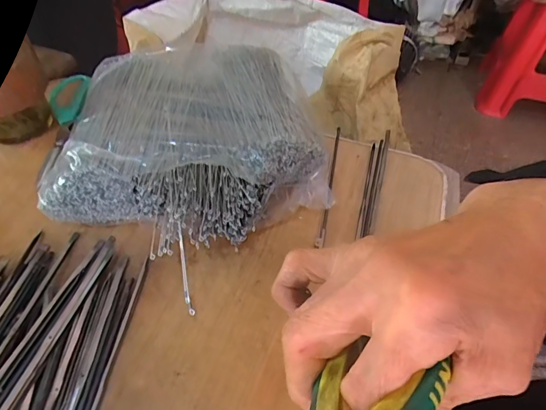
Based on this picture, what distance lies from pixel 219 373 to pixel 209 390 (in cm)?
1.2

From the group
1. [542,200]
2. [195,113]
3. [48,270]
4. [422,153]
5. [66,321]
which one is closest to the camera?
[542,200]

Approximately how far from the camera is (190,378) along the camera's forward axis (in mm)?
249

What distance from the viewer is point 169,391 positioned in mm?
243

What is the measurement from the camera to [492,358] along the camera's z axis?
150mm

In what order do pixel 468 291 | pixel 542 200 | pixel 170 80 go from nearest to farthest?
pixel 468 291, pixel 542 200, pixel 170 80

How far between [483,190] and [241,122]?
197 mm

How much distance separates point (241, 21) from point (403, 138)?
0.837 feet

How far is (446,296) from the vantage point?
140 mm

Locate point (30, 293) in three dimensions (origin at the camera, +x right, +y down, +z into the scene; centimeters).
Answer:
(-17.3, 6.4, 27.8)

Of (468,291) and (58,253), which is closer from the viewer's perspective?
(468,291)

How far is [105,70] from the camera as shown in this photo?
15.18 inches

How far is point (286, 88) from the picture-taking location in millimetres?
371

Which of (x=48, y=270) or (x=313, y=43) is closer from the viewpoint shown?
(x=48, y=270)

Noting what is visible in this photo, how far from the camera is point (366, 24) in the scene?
45.0 centimetres

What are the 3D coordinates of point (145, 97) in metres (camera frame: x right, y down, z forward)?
(-0.115, -0.096, 0.350)

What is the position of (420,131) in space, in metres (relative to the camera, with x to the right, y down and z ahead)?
(0.549, -0.275, 1.450)

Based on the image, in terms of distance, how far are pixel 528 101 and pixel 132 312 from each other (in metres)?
1.645

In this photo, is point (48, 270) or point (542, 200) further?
point (48, 270)

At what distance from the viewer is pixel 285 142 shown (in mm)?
306

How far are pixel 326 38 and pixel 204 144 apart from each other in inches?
10.67

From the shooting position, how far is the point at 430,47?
177.0 cm

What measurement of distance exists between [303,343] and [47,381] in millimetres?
172
